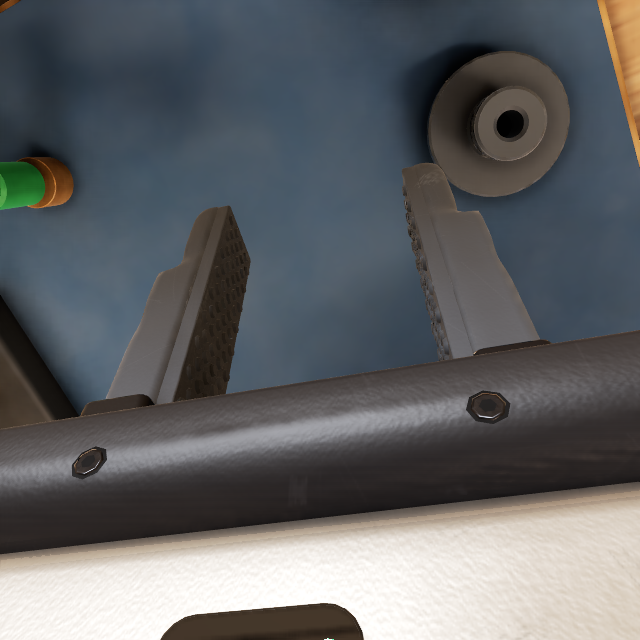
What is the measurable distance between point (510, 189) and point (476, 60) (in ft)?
0.182

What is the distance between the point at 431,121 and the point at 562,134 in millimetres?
56

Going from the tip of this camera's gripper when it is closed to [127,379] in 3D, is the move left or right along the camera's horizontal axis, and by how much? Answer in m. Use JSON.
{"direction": "left", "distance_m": 0.037}

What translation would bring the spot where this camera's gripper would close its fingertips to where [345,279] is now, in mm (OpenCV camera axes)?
(13, 9, 117)

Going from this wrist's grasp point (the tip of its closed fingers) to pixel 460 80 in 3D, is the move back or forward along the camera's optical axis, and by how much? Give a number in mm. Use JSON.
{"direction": "forward", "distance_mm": 68}

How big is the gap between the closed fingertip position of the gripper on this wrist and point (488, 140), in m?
0.095

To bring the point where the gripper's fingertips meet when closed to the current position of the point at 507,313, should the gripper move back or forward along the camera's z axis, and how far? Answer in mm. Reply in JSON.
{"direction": "back", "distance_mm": 62}

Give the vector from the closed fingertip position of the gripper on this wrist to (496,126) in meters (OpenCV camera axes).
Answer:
(0.069, -0.046, 0.054)

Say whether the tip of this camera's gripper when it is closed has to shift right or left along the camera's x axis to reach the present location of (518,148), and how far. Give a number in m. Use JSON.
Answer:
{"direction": "right", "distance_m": 0.078}

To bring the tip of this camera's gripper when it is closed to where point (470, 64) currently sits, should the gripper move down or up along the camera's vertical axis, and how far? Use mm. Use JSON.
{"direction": "up", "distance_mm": 77}

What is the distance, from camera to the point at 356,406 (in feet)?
0.210

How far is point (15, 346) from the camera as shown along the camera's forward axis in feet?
0.926

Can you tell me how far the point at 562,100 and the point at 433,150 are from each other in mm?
55

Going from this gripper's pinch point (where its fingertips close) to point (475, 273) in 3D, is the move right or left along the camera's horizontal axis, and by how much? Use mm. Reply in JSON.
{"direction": "right", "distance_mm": 29}

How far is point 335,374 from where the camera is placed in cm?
28.4

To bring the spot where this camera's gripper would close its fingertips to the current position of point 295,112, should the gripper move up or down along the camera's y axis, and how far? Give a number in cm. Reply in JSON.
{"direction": "up", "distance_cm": 6.8}

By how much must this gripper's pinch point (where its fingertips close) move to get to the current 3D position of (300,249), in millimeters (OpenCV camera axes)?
(-10, -6, 115)

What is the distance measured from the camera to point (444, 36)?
0.229m

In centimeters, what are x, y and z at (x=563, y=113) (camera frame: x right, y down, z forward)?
(10.3, -8.7, 21.8)

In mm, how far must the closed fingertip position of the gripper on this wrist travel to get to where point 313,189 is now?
110
